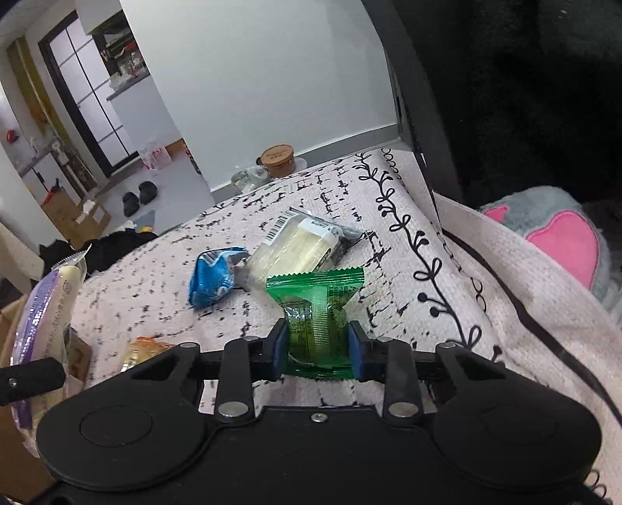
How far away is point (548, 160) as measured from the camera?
0.457ft

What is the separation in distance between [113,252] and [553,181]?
1.262 m

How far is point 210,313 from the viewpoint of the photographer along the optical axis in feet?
0.678

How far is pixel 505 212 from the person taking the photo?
15.1cm

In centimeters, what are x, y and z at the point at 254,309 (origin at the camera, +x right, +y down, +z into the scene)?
(-4.6, 3.7, 20.0)

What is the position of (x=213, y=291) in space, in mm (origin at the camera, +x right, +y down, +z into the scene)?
(-77, 25, 200)

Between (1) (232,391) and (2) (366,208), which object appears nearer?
(1) (232,391)

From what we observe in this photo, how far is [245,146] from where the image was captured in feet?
3.970

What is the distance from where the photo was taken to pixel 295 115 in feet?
3.827

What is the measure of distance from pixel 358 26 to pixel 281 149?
645mm

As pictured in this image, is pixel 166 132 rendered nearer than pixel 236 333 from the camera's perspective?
No

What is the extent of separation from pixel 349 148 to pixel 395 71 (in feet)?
3.948

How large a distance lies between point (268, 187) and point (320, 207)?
8.8 cm

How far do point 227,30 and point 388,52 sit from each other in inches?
42.29

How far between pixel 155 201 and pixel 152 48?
1.034 m

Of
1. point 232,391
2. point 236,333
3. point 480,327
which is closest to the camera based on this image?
point 232,391

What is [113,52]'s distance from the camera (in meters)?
1.704

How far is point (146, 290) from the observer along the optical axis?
10.70 inches

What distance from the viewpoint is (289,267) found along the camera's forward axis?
0.647ft

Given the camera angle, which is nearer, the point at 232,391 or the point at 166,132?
the point at 232,391

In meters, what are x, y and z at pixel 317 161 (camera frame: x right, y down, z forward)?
(-0.013, -0.446, 1.315)

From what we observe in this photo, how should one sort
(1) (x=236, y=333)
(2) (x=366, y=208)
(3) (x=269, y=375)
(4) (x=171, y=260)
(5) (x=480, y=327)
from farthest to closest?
(4) (x=171, y=260), (2) (x=366, y=208), (1) (x=236, y=333), (5) (x=480, y=327), (3) (x=269, y=375)

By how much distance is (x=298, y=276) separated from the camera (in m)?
0.147
